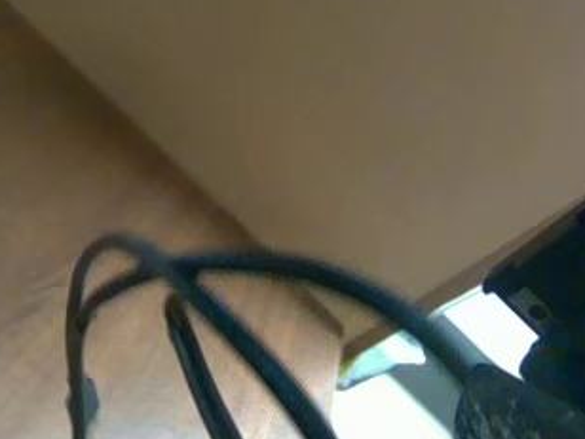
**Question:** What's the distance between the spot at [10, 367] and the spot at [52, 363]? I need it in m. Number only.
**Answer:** 0.045

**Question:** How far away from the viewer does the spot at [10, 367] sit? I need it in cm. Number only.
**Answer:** 51.4

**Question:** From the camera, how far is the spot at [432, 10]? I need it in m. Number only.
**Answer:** 0.820

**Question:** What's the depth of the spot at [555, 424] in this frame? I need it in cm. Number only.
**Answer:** 8.4

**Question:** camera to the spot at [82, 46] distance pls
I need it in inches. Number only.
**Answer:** 35.6

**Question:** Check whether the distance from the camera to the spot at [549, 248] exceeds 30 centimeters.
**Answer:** no

